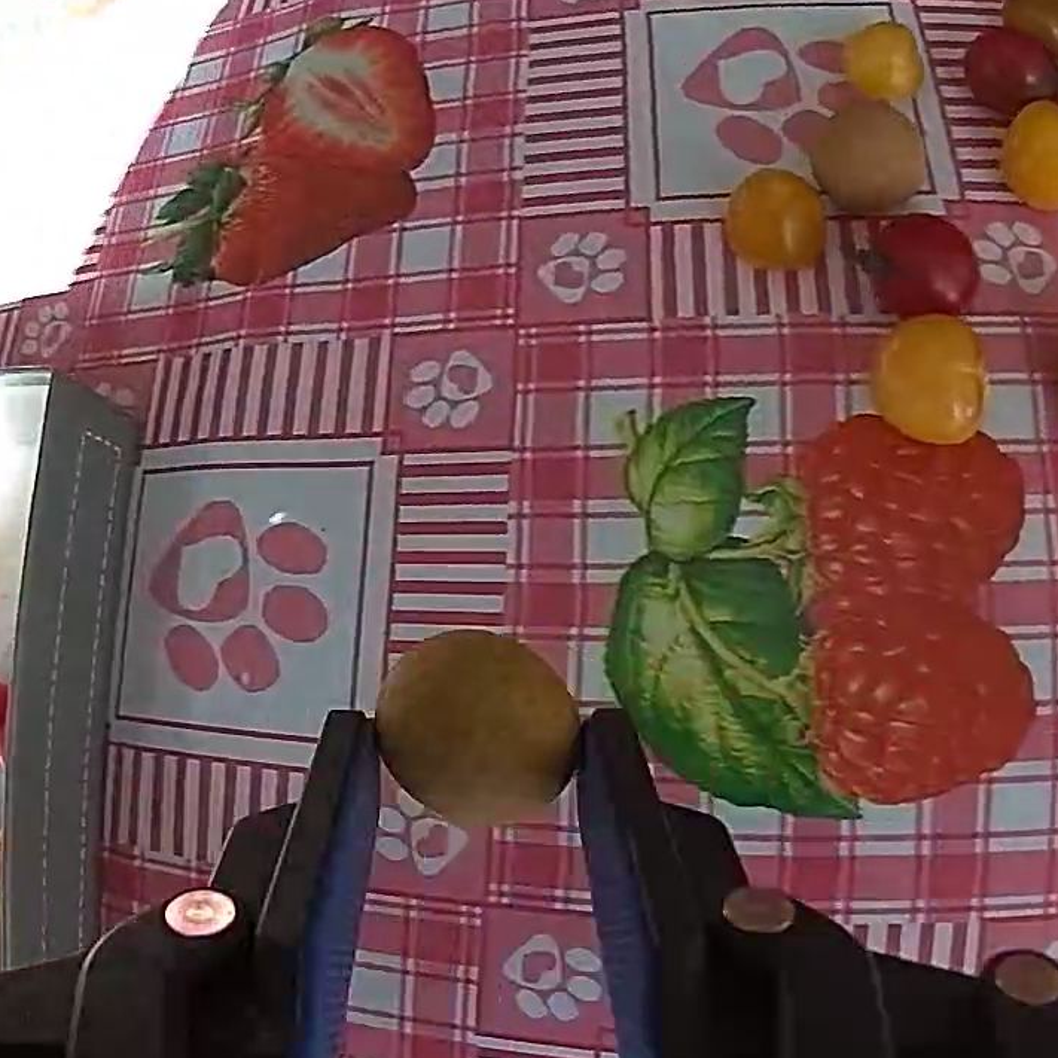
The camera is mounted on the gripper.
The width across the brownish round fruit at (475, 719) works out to 1 inch.
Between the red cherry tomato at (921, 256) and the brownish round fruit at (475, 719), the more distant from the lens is the red cherry tomato.
